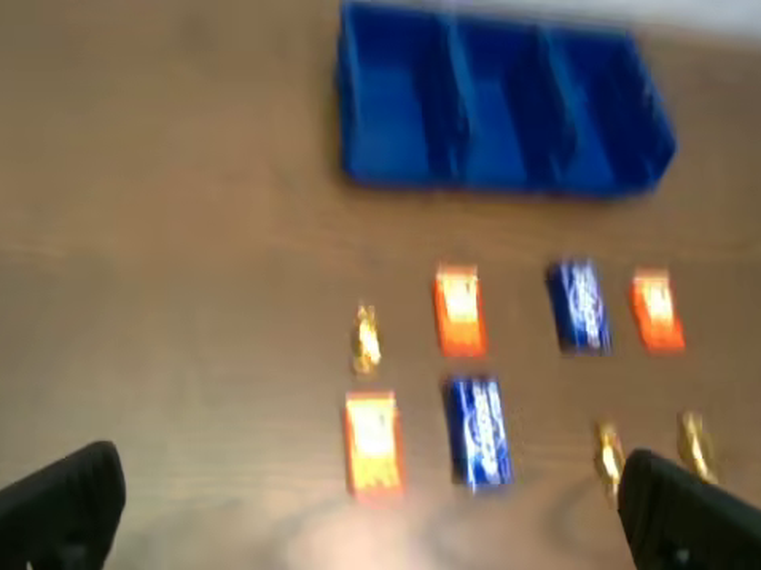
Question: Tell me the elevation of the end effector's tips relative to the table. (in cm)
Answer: 28.3

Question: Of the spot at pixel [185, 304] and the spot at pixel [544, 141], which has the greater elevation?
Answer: spot at pixel [544, 141]

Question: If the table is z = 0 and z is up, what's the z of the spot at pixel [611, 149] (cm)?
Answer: 2.7

